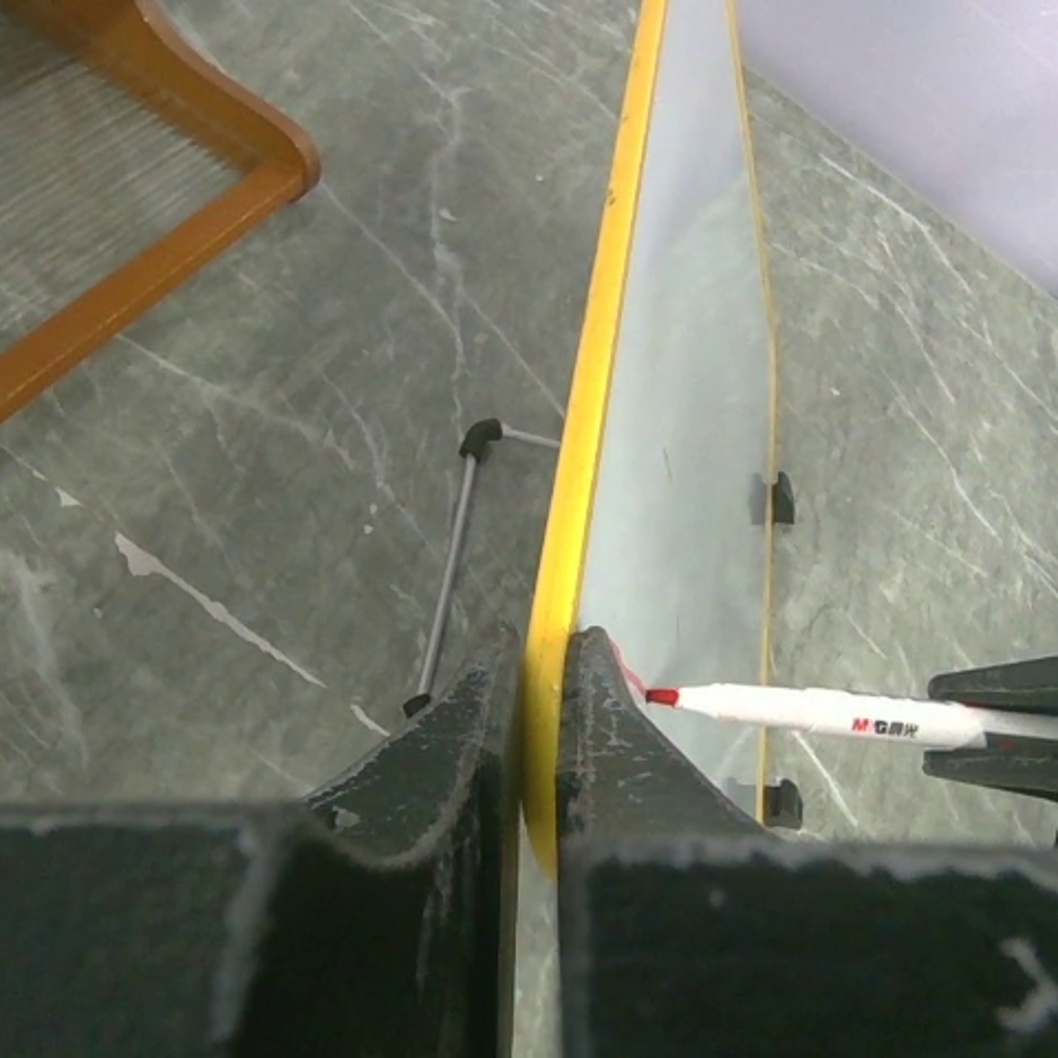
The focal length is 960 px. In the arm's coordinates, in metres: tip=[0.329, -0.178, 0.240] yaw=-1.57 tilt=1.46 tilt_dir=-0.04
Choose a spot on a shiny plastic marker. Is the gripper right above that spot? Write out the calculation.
Shiny plastic marker: at (942, 726)
Where the gripper would land: (553, 646)
Offset right in the image ≈ 0.098 m
Offset up in the image ≈ 0.011 m (as if seen from straight overhead; perspective puts the point's pixel below the landing spot)
Image right, in the arm's axes = (cos(yaw), sin(yaw)) = (cos(-1.57), sin(-1.57)) = (0.001, -1.000)
Image up, in the arm's axes = (-sin(yaw), cos(yaw)) = (1.000, 0.001)
Move = offset right · image right + offset up · image up = 0.098 · (0.001, -1.000) + 0.011 · (1.000, 0.001) = (0.011, -0.098) m
Goal = tip + move = (0.329, -0.178) + (0.011, -0.098) = (0.340, -0.276) m
Length of the move = √(0.011² + (-0.098)²) = 0.099 m
Lined up (within 0.02 m)? 0.099 ≥ 0.02, so no
